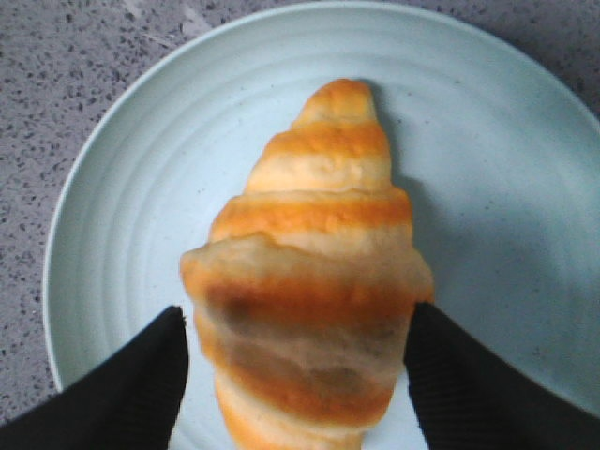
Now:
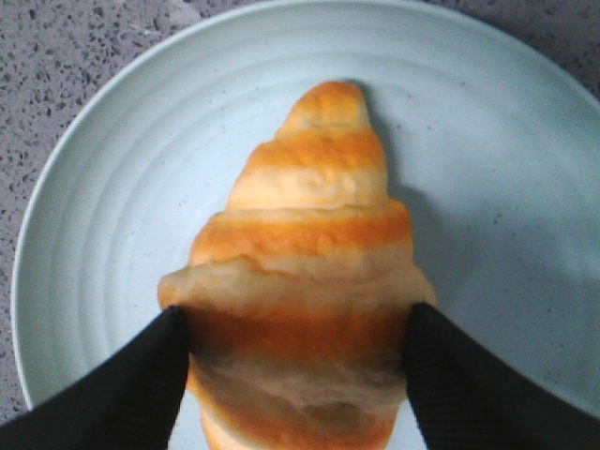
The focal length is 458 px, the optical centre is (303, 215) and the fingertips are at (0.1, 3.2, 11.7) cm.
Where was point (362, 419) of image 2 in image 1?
[362, 384]
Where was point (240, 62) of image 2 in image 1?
[258, 61]
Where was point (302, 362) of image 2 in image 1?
[309, 328]
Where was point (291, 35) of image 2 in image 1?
[304, 37]
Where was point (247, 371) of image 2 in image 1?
[261, 335]
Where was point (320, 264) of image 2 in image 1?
[328, 241]
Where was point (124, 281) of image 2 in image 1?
[145, 263]
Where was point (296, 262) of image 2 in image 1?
[307, 238]
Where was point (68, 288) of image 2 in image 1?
[94, 268]
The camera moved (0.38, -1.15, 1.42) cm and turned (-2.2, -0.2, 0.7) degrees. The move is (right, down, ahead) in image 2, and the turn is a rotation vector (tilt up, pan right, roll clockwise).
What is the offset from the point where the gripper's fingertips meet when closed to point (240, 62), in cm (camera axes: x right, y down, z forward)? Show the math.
Match in image 1: (258, 61)
Lens distortion: small
Corrected for the turn = (258, 61) rotated by (2.2, 0.2, -0.7) degrees = (257, 42)
Parallax in y = 42 - 62 = -20 px
Pixels from centre = 42 - 215 = -173 px
Depth = (focal length × move down - pixels from centre × move ahead) / parallax = (458 × (-1.15) - (-173) × 1.42) / (-20) = (-526.7 - (-245.66)) / (-20) = -281.04 / (-20) = 14.1 cm
Right of the camera = (x - centre x) × depth / focal length = (240 - 303) × 14.1 / 458 = -1.9 cm
Down from the camera = (y - centre y) × depth / focal length = (62 - 215) × 14.1 / 458 = -4.7 cm
Offset = (right, down, depth) - fingertips = (-1.9, -4.7, 14.1) - (0.1, 3.2, 11.7) = (-2.0, -7.9, 2.4) cm
Would closing now pinch that exact spot? no
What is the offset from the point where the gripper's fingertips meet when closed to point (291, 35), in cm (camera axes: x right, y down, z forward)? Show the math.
Match in image 1: (304, 37)
Lens distortion: small
Corrected for the turn = (304, 37) rotated by (2.2, 0.2, -0.7) degrees = (303, 16)
Parallax in y = 16 - 35 = -19 px
Pixels from centre = 16 - 215 = -199 px
Depth = (focal length × move down - pixels from centre × move ahead) / parallax = (458 × (-1.15) - (-199) × 1.42) / (-19) = (-526.7 - (-282.58)) / (-19) = -244.12 / (-19) = 12.8 cm
Right of the camera = (x - centre x) × depth / focal length = (291 - 303) × 12.8 / 458 = -0.3 cm
Down from the camera = (y - centre y) × depth / focal length = (35 - 215) × 12.8 / 458 = -5.0 cm
Offset = (right, down, depth) - fingertips = (-0.3, -5.0, 12.8) - (0.1, 3.2, 11.7) = (-0.4, -8.2, 1.1) cm
Would closing now pinch that exact spot? no
